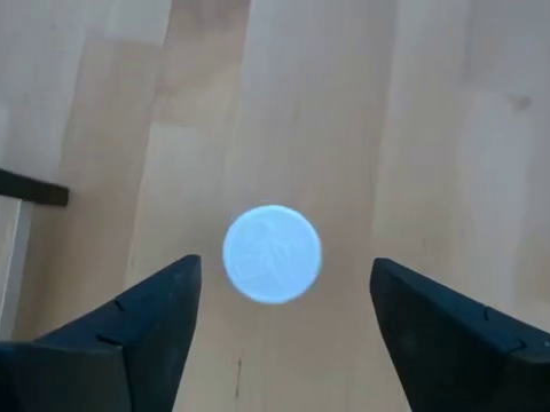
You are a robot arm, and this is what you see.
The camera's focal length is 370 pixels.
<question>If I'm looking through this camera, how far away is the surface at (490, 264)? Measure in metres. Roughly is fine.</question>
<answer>Around 0.24 metres</answer>
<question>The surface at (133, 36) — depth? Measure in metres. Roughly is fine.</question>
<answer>Around 0.23 metres</answer>
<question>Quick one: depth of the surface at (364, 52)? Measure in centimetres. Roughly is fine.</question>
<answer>Around 25 centimetres</answer>
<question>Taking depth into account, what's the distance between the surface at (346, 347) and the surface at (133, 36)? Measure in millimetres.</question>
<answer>Around 236 millimetres</answer>
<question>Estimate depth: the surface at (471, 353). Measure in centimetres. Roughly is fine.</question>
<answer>Around 7 centimetres</answer>
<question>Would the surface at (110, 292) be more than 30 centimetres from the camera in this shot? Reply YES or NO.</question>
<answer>NO</answer>
